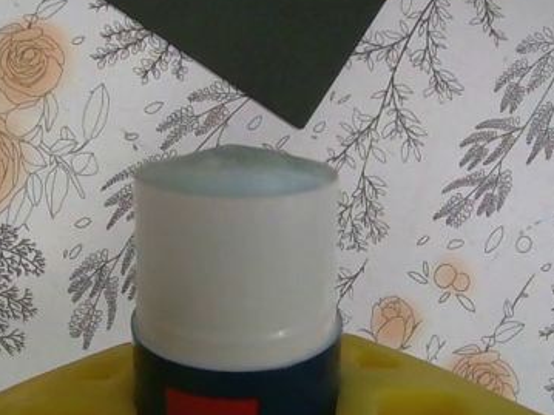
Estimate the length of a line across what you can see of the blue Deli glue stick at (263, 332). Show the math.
True size ~ 2.4 cm
Edges: (133, 332), (340, 332)
Size in the image = 340 - 133 = 207 px
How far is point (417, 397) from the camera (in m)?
0.071
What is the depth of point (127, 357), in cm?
8.4
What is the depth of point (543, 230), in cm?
22.1
